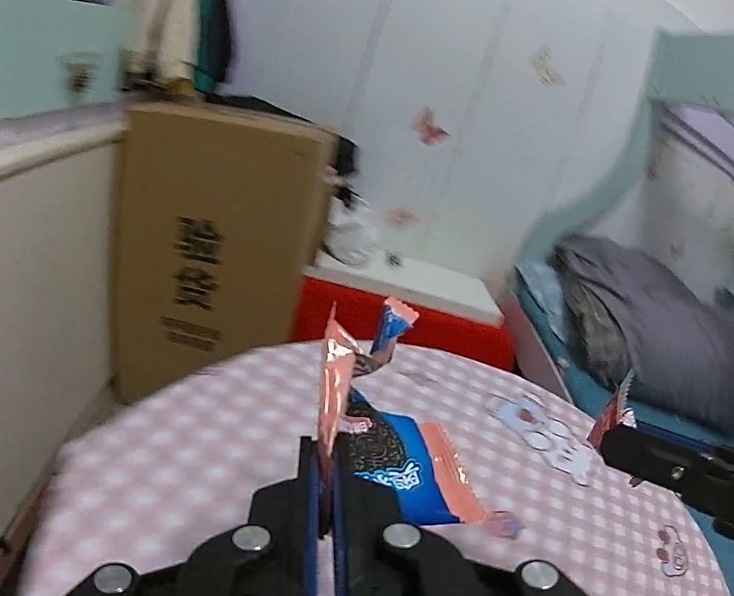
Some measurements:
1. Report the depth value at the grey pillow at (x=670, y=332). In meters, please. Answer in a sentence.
The camera's distance to the grey pillow at (x=670, y=332) comes out to 1.13 m.
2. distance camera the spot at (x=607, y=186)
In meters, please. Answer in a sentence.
The camera is separated from the spot at (x=607, y=186) by 1.55 m.
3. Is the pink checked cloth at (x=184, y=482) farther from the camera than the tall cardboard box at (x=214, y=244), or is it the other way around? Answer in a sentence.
Of the pink checked cloth at (x=184, y=482) and the tall cardboard box at (x=214, y=244), the one with the larger depth is the tall cardboard box.
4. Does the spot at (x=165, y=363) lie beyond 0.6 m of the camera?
yes
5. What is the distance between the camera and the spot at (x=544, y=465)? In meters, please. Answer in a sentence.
The spot at (x=544, y=465) sits 0.37 m from the camera.
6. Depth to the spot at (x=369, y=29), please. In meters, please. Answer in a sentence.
Looking through the camera, the spot at (x=369, y=29) is about 1.34 m away.
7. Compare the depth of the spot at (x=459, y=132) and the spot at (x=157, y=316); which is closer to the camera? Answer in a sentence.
Between the spot at (x=459, y=132) and the spot at (x=157, y=316), the one that comes first in depth is the spot at (x=157, y=316).
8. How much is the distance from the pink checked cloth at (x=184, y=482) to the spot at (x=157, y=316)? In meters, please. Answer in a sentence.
The straight-line distance between the pink checked cloth at (x=184, y=482) and the spot at (x=157, y=316) is 0.87 m.
